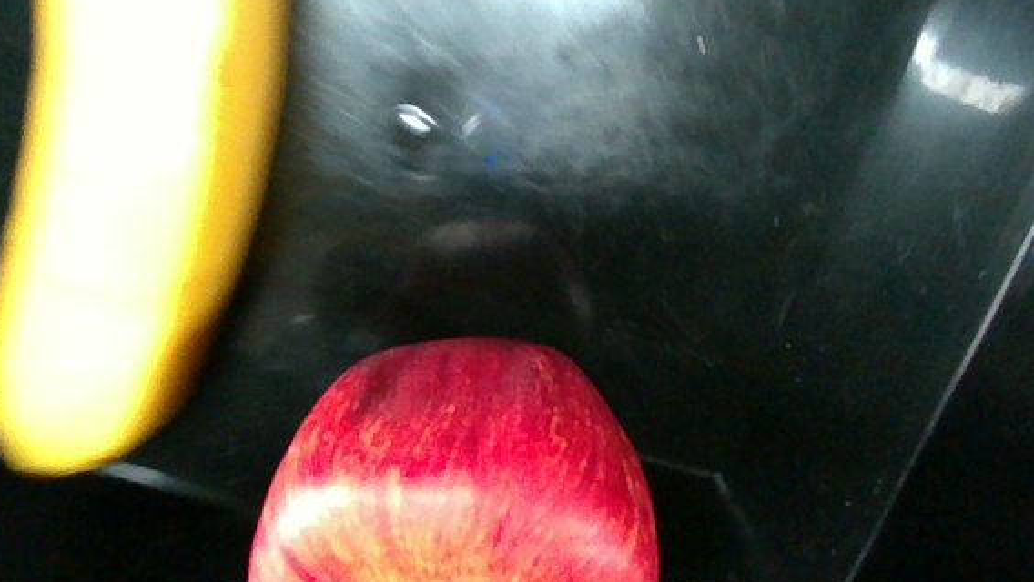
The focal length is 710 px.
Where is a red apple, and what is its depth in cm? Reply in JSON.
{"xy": [459, 491], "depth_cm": 9.5}
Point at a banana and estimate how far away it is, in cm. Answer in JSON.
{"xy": [131, 162], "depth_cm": 12.6}
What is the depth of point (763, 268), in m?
0.172
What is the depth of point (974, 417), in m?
0.173
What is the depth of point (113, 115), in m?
0.124
